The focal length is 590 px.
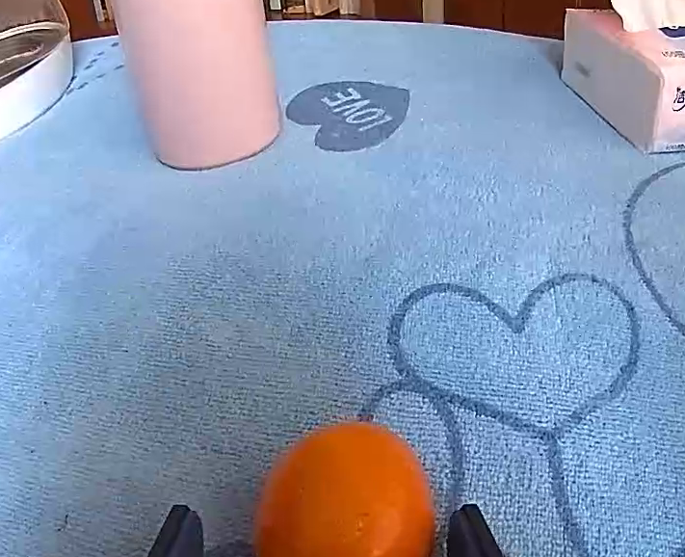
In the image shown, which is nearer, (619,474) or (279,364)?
(619,474)

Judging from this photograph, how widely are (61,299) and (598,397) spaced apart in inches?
7.07

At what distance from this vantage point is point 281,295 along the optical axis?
0.619ft

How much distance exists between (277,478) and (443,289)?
92 millimetres

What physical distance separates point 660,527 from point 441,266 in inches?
4.18

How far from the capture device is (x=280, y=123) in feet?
0.931

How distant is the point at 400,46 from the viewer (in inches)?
13.96

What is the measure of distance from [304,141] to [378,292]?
0.362 feet

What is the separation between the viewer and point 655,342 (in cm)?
16.3

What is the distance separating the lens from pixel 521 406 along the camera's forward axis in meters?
0.150

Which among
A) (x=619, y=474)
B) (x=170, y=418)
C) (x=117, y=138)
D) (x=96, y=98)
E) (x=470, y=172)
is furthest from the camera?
(x=96, y=98)

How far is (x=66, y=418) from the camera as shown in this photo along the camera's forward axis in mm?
157

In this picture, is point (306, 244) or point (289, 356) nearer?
point (289, 356)

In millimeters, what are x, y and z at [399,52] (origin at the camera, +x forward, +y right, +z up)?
(348, 35, 141)

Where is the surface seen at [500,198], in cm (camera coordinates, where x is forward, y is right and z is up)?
(22.1, 6.0, 3.2)

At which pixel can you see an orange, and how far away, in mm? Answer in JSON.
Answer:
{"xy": [344, 518], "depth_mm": 102}

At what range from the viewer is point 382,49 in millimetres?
352

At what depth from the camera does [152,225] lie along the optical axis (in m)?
0.225
